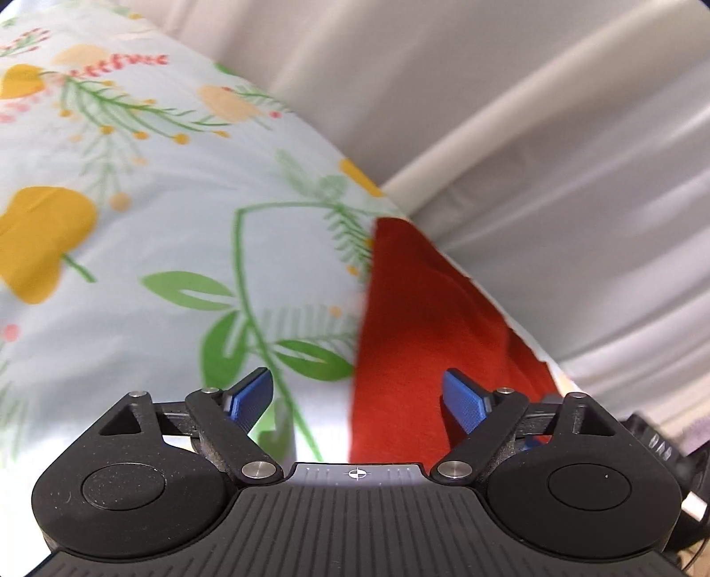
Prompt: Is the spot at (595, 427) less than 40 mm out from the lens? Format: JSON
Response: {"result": false}

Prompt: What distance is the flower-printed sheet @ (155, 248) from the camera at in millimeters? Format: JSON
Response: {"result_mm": 169}

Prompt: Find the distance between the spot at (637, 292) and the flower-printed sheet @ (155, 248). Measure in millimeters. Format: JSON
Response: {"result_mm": 621}

